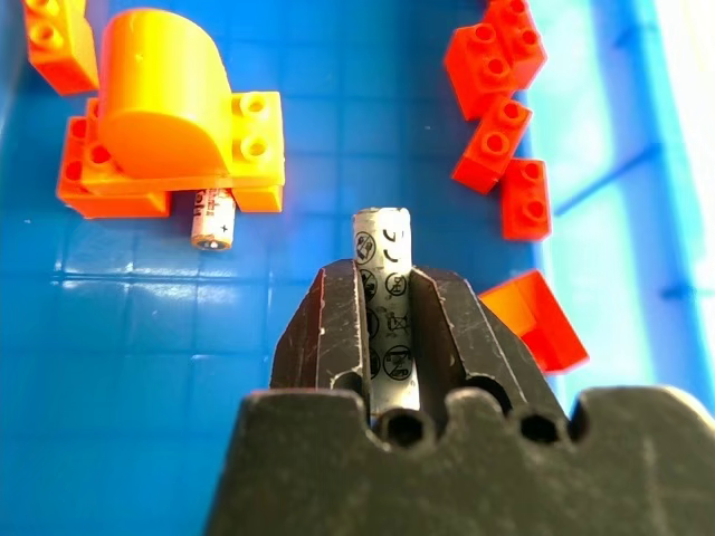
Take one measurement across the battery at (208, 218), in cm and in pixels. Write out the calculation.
Real span ≈ 1.4 cm
Opposite edges: (193, 217), (233, 221)
Apparent span = √((233 − 193)² + (221 − 217)²) = 40 px
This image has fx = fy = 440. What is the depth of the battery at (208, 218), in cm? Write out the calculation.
Depth = focal length × real span ÷ apparent span = 440 × 1.4 ÷ 40 = 15.4 cm
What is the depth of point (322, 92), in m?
0.188
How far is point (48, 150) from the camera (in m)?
0.169
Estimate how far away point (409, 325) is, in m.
0.102
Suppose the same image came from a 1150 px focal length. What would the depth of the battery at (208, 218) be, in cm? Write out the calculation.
Depth = focal length × real span ÷ apparent span = 1150 × 1.4 ÷ 40 = 40.2 cm
